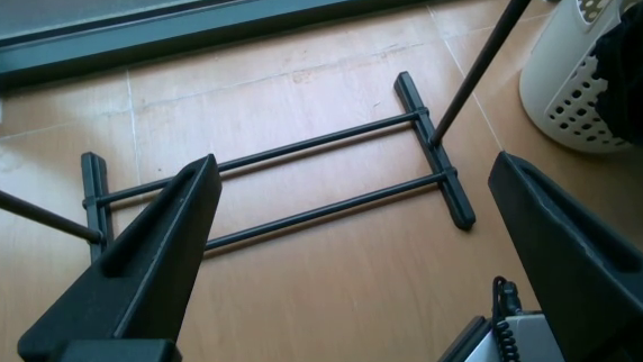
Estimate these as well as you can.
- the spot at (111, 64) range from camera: 94.8 cm
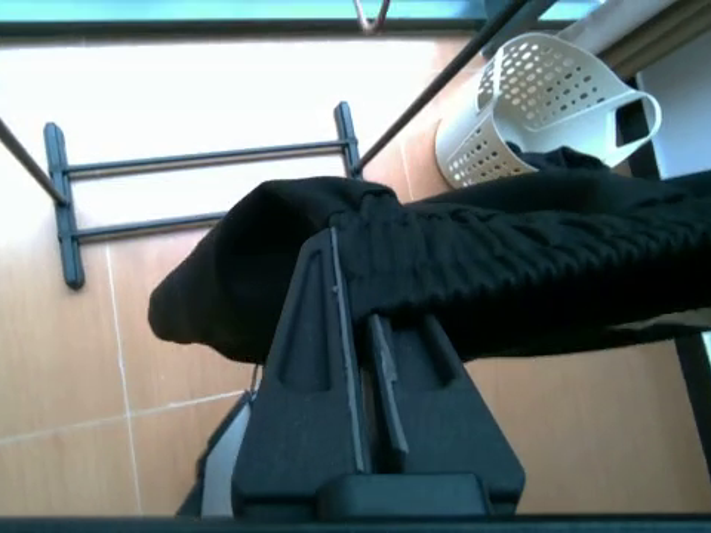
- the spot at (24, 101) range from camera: 111.0 cm
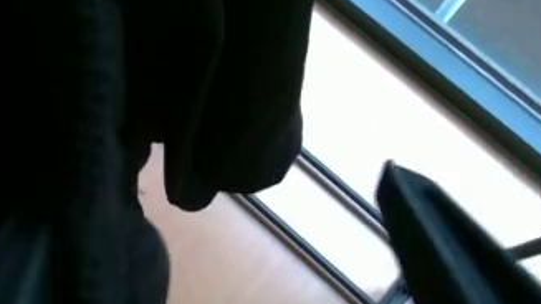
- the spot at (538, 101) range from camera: 135.8 cm
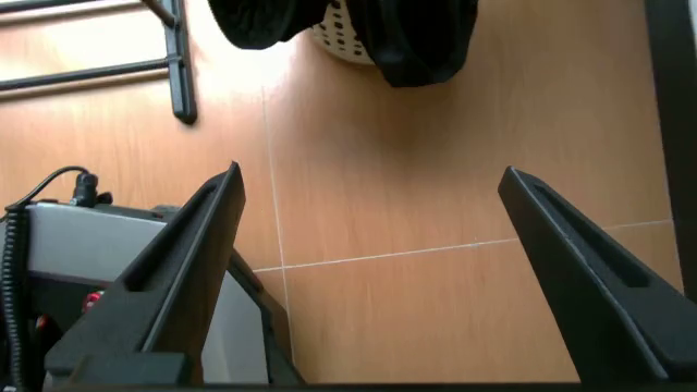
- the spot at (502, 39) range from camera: 72.8 cm
